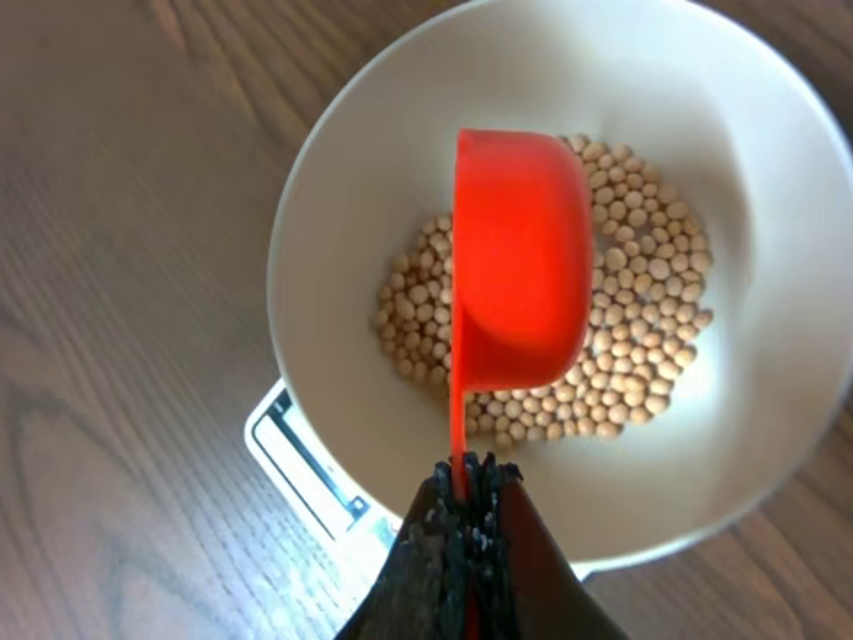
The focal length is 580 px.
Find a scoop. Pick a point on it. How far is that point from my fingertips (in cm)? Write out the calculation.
Where the fingertips would meet: pixel (453, 528), depth ~ 9.5 cm
Scoop: pixel (521, 201), depth ~ 11.5 cm
Forward = object depth - fingertip depth = 11.5 - 9.5 = 2.0 cm
Right of the fingertips ~ 1.3 cm
Down from the fingertips ~ -5.8 cm
Straight-line distance = sqrt(forward**2 + right**2 + down**2) = sqrt(2.0**2 + 1.3**2 + (-5.8)**2) = 6.3 cm
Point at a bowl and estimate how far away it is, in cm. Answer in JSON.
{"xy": [635, 72], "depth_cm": 18.2}
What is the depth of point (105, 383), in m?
0.319
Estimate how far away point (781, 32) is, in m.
0.252
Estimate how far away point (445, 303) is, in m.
0.225
